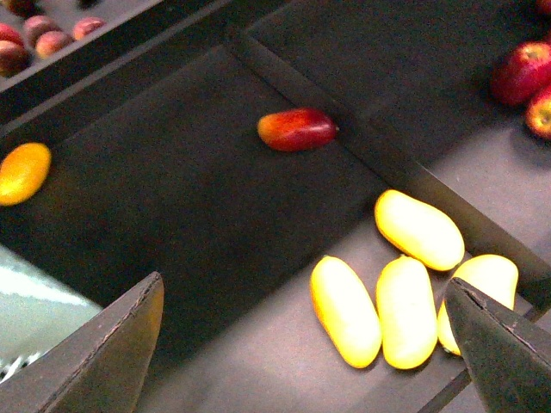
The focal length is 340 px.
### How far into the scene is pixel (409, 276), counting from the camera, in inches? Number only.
15.0

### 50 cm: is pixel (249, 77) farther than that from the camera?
Yes

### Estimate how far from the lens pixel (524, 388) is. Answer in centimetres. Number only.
7.3

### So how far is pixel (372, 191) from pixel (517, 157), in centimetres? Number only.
20.8

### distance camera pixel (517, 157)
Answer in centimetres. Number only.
47.8

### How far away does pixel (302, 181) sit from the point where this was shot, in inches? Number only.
20.5

